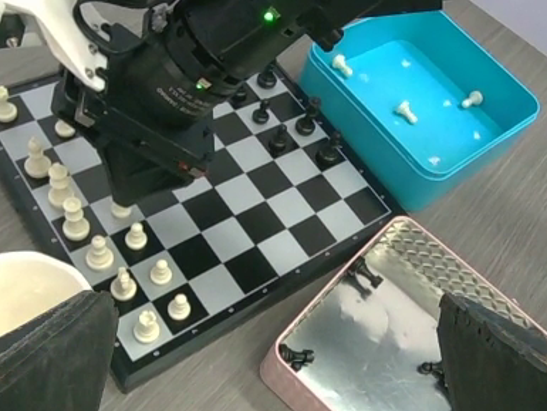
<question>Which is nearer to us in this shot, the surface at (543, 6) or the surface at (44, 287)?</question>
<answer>surface at (44, 287)</answer>
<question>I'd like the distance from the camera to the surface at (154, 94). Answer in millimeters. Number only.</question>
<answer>317</answer>
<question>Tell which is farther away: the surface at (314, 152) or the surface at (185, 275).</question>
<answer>surface at (314, 152)</answer>
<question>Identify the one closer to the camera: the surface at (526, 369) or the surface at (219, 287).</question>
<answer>surface at (526, 369)</answer>
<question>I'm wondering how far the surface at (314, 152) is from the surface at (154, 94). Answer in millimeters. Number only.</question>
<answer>227</answer>
